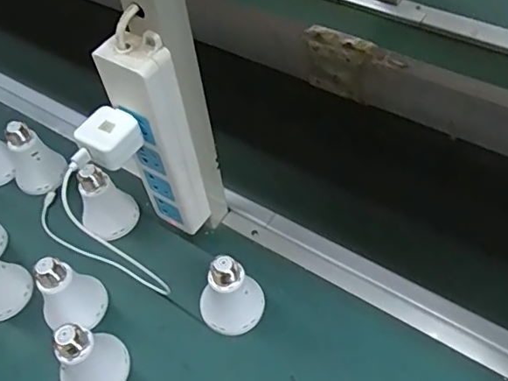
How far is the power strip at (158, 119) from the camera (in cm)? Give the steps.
Opposite edges: (125, 34), (198, 230)
Actual size ≈ 19.0 cm
Size in pixels = √((198 − 125)² + (230 − 34)²) = 209 px
Focal length ≈ 520 px
Distance = focal length × actual size ÷ size in pixels = 520 × 19.0 ÷ 209 = 47.3 cm
